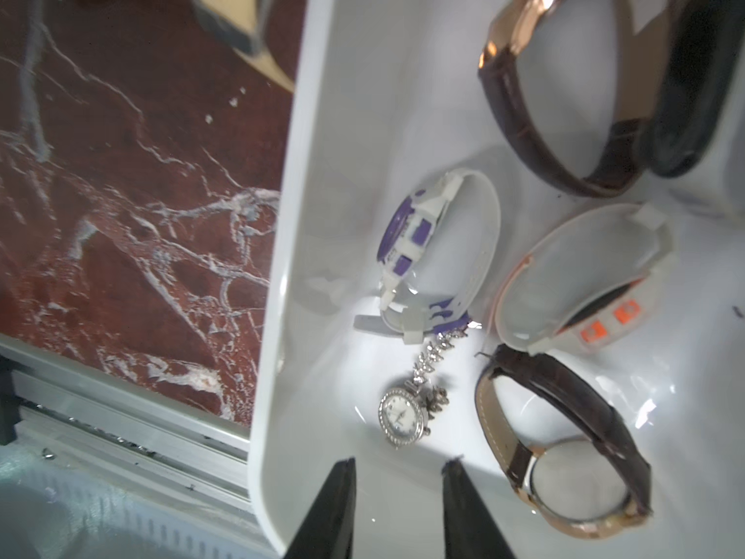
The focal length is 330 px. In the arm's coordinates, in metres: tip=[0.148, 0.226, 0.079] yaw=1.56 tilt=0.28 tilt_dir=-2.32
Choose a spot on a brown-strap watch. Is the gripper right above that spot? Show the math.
Brown-strap watch: at (578, 458)
Where the gripper would land: (426, 363)
Error right in the image ≈ 0.069 m
Error up in the image ≈ -0.033 m
Image right, in the arm's axes = (cos(yaw), sin(yaw)) = (cos(1.56), sin(1.56)) = (0.011, 1.000)
Image up, in the arm's axes = (-sin(yaw), cos(yaw)) = (-1.000, 0.011)
Move = error right × image right + error up × image up = 0.069 × (0.011, 1.000) + (-0.033) × (-1.000, 0.011) = (0.034, 0.069) m
Target = tip + move = (0.148, 0.226) + (0.034, 0.069) = (0.182, 0.295) m
Length of the move = √(0.034² + 0.069²) = 0.077 m
Lined up (within 0.02 m)? 0.077 ≥ 0.02, so no
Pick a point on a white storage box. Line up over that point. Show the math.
White storage box: at (283, 254)
Where the gripper would land: (426, 363)
Error right in the image ≈ -0.033 m
Error up in the image ≈ 0.059 m
Image right, in the arm's axes = (cos(yaw), sin(yaw)) = (cos(1.56), sin(1.56)) = (0.011, 1.000)
Image up, in the arm's axes = (-sin(yaw), cos(yaw)) = (-1.000, 0.011)
Move = error right × image right + error up × image up = -0.033 × (0.011, 1.000) + 0.059 × (-1.000, 0.011) = (-0.059, -0.032) m
Target = tip + move = (0.148, 0.226) + (-0.059, -0.032) = (0.089, 0.194) m
Length of the move = √((-0.059)² + (-0.032)²) = 0.067 m
Lined up to begin with (within 0.02 m)? 0.067 ≥ 0.02, so no
